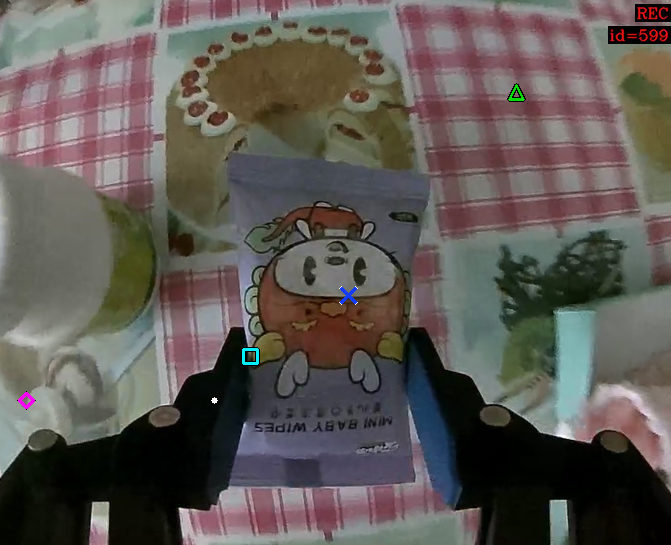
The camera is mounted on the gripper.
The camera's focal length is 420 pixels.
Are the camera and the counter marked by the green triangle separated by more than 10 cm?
Yes.
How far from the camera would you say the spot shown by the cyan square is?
Depth: 10.5 cm.
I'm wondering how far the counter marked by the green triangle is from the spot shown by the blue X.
Looks like 14.6 cm.
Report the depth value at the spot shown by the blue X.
Somewhere near 10.9 cm.
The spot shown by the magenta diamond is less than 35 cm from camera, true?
Yes.
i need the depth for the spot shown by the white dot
About 8.6 cm from the camera.
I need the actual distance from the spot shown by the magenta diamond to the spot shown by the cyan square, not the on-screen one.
Roughly 14.6 cm.
